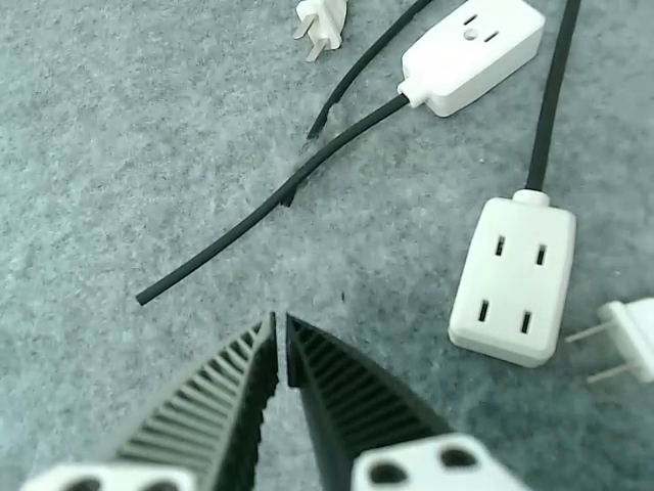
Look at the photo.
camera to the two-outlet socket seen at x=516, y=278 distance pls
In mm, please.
In this image, the depth of the two-outlet socket seen at x=516, y=278 is roughly 140 mm.
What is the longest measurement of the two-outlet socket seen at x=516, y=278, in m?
At its longest, the two-outlet socket seen at x=516, y=278 measures roughly 0.057 m.
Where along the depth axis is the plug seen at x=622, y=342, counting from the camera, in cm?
From where the picture was taken, the plug seen at x=622, y=342 is about 13.8 cm away.
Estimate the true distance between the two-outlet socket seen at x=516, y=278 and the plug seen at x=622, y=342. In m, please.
distance from the two-outlet socket seen at x=516, y=278 to the plug seen at x=622, y=342 is roughly 0.036 m
